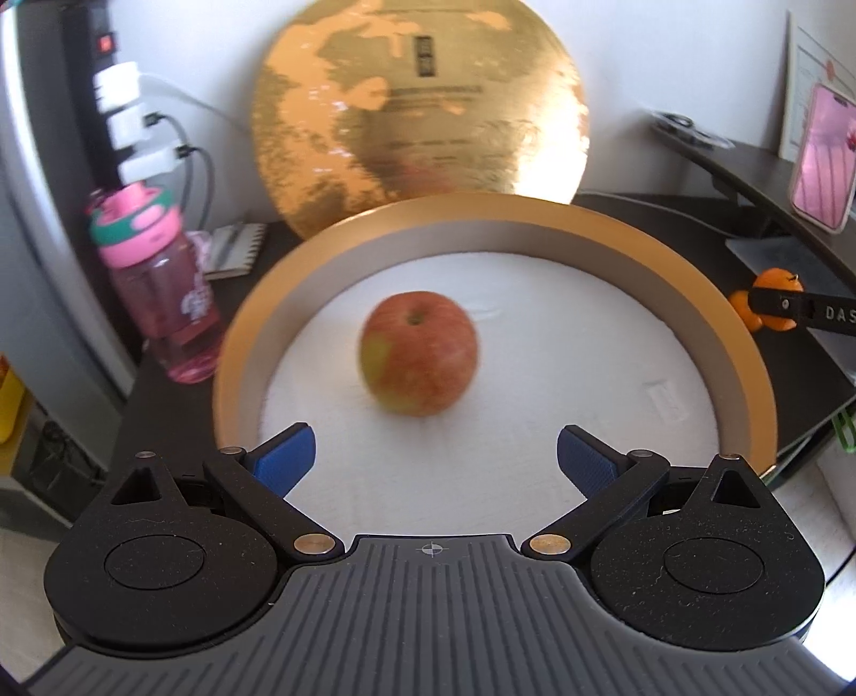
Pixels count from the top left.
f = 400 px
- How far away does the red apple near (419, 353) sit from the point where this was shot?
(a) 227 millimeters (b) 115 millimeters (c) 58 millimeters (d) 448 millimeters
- a
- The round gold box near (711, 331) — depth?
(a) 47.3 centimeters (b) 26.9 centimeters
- b
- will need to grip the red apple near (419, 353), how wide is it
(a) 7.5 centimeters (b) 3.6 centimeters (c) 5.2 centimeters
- a
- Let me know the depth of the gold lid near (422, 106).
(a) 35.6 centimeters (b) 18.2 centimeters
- a
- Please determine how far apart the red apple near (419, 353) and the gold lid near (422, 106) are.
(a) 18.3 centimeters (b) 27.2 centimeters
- b
